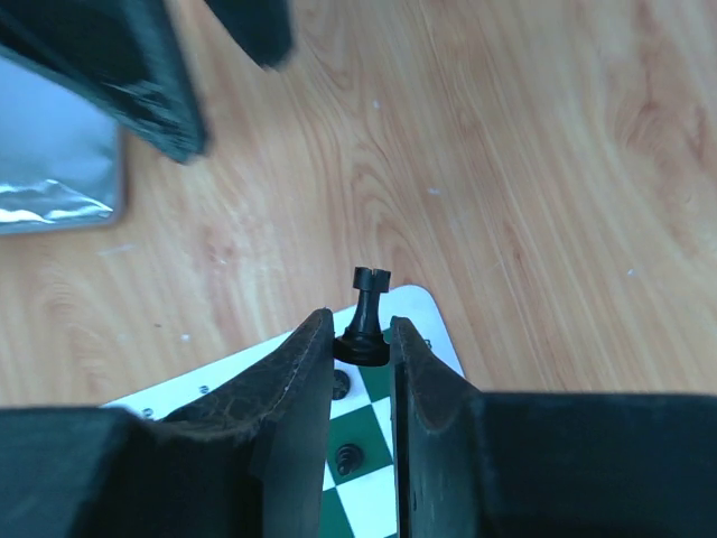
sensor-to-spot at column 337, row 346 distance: 113mm.
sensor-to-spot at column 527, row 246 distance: 282mm.
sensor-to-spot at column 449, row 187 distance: 289mm.
